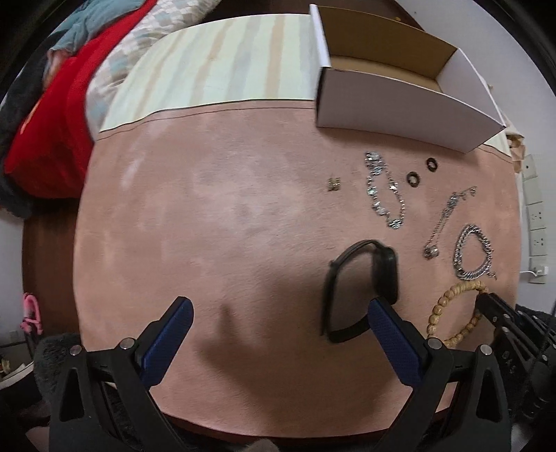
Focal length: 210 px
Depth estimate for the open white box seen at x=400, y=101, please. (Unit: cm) 11.3
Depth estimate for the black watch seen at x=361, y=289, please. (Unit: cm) 15.1
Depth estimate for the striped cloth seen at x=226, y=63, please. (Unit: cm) 18.1
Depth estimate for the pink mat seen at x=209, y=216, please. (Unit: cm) 16.3
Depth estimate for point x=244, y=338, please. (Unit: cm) 15.2
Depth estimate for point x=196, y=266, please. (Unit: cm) 15.9
